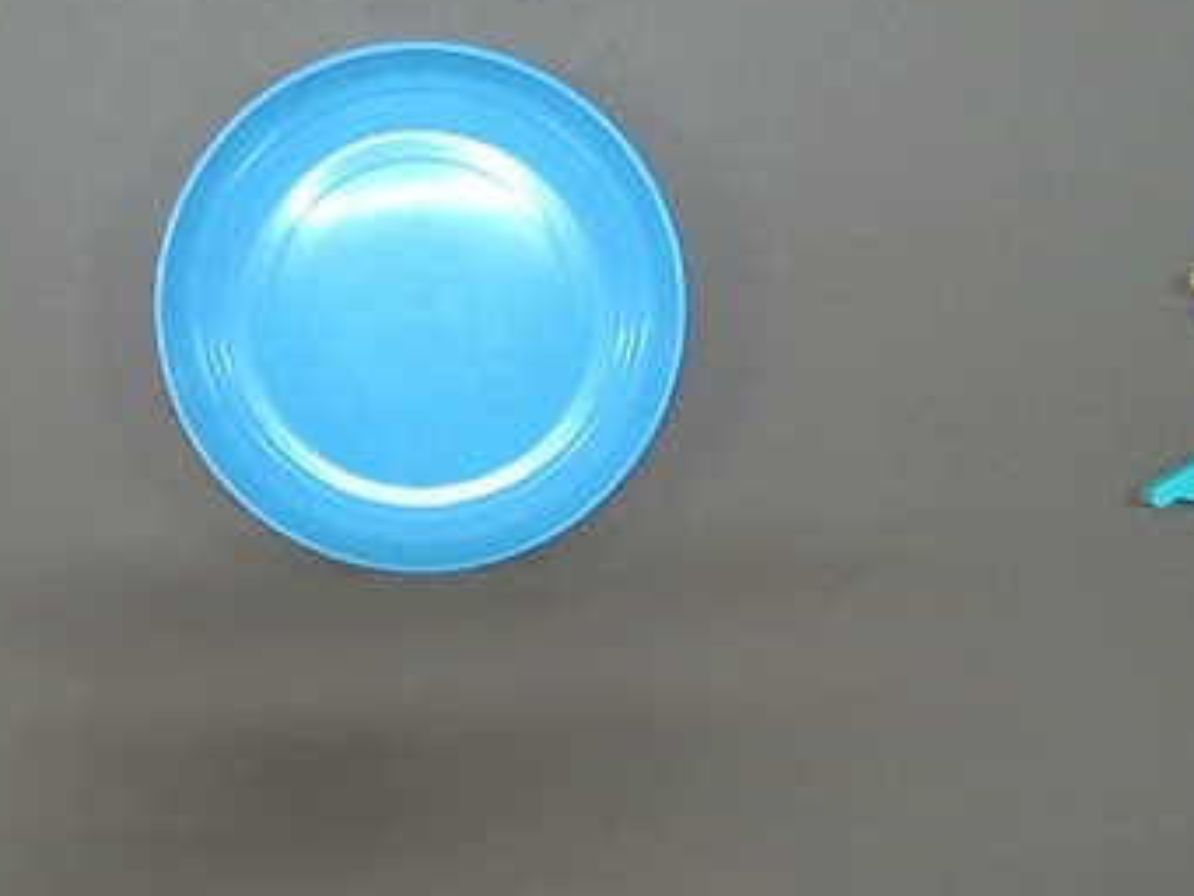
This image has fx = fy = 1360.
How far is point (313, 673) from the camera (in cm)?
54.8
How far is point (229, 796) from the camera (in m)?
0.554
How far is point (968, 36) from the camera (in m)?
0.519
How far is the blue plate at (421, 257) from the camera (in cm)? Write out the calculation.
Actual size ≈ 19.8 cm
Opposite edges: (155, 306), (684, 306)
Size in the image = 684 - 155 = 529 px
Depth = focal length * actual size / size in the image = 1360 * 19.8 / 529 = 50.9 cm
